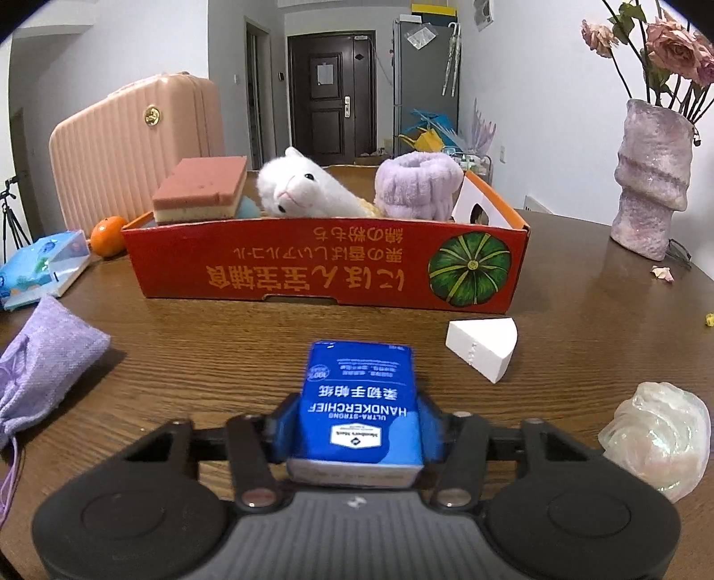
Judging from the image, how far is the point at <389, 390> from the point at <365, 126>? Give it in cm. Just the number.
465.7
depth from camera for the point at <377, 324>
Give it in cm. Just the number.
23.0
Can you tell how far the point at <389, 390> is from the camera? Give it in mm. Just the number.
134
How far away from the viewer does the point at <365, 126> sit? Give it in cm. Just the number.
394.4
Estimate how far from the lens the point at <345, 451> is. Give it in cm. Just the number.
11.1
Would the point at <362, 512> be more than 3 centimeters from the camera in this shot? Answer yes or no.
Yes
